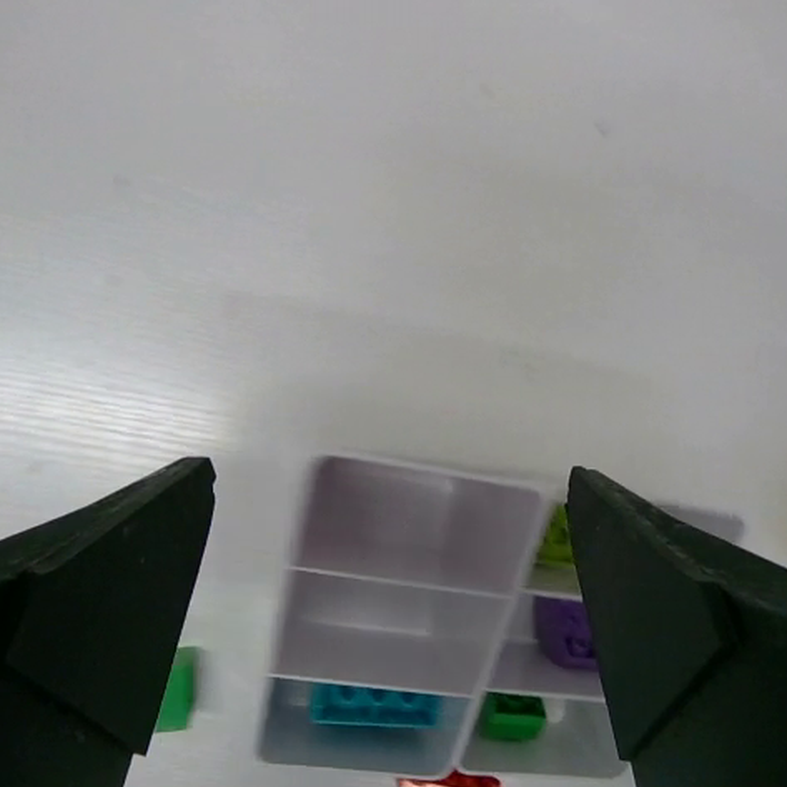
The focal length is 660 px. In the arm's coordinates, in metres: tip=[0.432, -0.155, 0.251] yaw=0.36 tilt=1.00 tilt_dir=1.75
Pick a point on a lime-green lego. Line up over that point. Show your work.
Lime-green lego: pixel (182, 691)
Where the gripper would land: (295, 470)
Gap right in the image ≈ -0.055 m
Gap up in the image ≈ -0.111 m
Image right, in the arm's axes = (cos(yaw), sin(yaw)) = (cos(0.36), sin(0.36)) = (0.936, 0.352)
Image up, in the arm's axes = (-sin(yaw), cos(yaw)) = (-0.352, 0.936)
Move = gap right * image right + gap up * image up = -0.055 * (0.936, 0.352) + (-0.111) * (-0.352, 0.936) = (-0.012, -0.123) m
Goal = tip + move = (0.432, -0.155) + (-0.012, -0.123) = (0.420, -0.278) m
Distance to move = sqrt((-0.012)^2 + (-0.123)^2) = 0.124 m
Lined up before the move (within 0.02 m)? 0.124 >= 0.02, so no
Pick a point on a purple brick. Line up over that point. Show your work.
Purple brick: pixel (563, 631)
Where the gripper would land: (295, 470)
Gap right in the image ≈ 0.141 m
Gap up in the image ≈ -0.086 m
Image right, in the arm's axes = (cos(yaw), sin(yaw)) = (cos(0.36), sin(0.36)) = (0.936, 0.352)
Image up, in the arm's axes = (-sin(yaw), cos(yaw)) = (-0.352, 0.936)
Move = gap right * image right + gap up * image up = 0.141 * (0.936, 0.352) + (-0.086) * (-0.352, 0.936) = (0.162, -0.031) m
Goal = tip + move = (0.432, -0.155) + (0.162, -0.031) = (0.594, -0.186) m
Distance to move = sqrt(0.162^2 + (-0.031)^2) = 0.165 m
Lined up before the move (within 0.02 m)? 0.165 >= 0.02, so no
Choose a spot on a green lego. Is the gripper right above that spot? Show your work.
Green lego: pixel (509, 716)
Where the gripper would land: (295, 470)
Gap right in the image ≈ 0.111 m
Gap up in the image ≈ -0.130 m
Image right, in the arm's axes = (cos(yaw), sin(yaw)) = (cos(0.36), sin(0.36)) = (0.936, 0.352)
Image up, in the arm's axes = (-sin(yaw), cos(yaw)) = (-0.352, 0.936)
Move = gap right * image right + gap up * image up = 0.111 * (0.936, 0.352) + (-0.130) * (-0.352, 0.936) = (0.150, -0.083) m
Goal = tip + move = (0.432, -0.155) + (0.150, -0.083) = (0.582, -0.238) m
Distance to move = sqrt(0.150^2 + (-0.083)^2) = 0.171 m
Lined up (within 0.02 m)? 0.171 >= 0.02, so no
